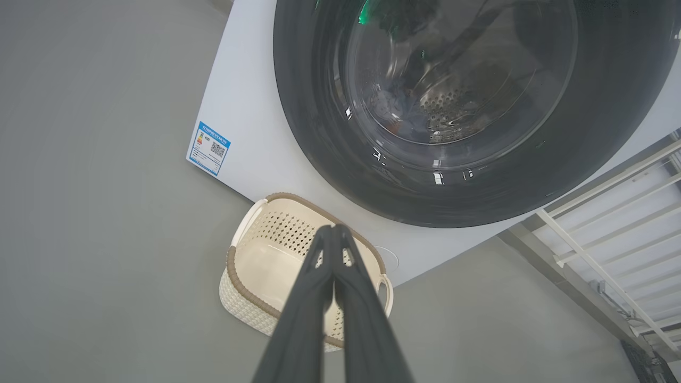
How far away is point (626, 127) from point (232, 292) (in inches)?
21.19

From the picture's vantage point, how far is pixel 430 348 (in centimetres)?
65.4

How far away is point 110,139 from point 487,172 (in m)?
0.692

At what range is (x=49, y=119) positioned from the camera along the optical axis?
0.458 metres

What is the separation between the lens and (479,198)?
40.1 cm

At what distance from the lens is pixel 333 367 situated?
1.564 ft

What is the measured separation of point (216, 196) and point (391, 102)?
0.413 metres

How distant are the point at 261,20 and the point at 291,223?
0.356m

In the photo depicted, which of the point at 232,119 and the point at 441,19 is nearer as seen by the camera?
the point at 441,19

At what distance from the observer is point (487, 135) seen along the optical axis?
0.396 meters

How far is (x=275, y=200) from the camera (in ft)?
1.646

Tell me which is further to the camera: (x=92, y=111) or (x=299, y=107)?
(x=92, y=111)

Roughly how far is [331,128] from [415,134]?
13.9 centimetres

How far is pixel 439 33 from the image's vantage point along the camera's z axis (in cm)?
34.5

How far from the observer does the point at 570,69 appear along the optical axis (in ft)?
0.989

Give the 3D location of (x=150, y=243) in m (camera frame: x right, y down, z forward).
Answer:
(-0.322, 0.099, 0.440)

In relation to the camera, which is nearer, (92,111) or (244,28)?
(244,28)

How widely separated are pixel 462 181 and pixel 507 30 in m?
0.211

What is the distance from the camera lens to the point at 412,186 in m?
0.427

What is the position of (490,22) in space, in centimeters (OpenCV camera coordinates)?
(19.1, -20.6, 32.1)

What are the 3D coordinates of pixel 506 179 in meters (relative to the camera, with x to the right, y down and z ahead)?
(0.246, -0.009, 0.381)
